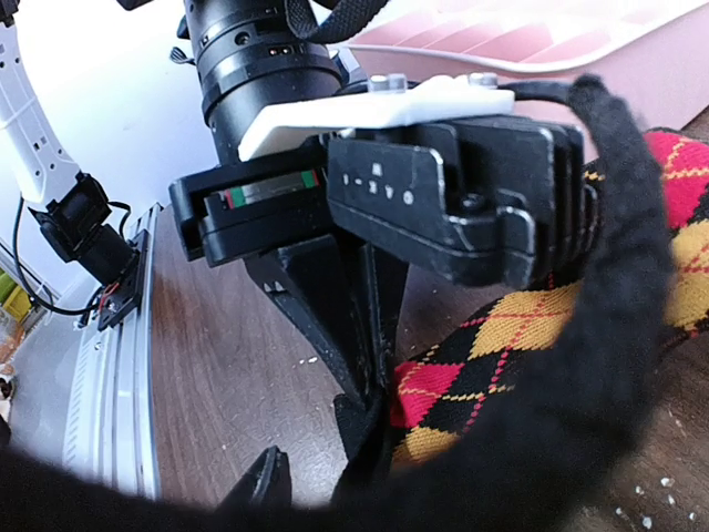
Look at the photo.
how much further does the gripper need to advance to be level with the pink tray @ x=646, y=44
The pink tray @ x=646, y=44: 3.3 inches.
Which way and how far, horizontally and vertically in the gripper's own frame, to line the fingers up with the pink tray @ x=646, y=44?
Go 5.1 inches right and 5.2 inches up.
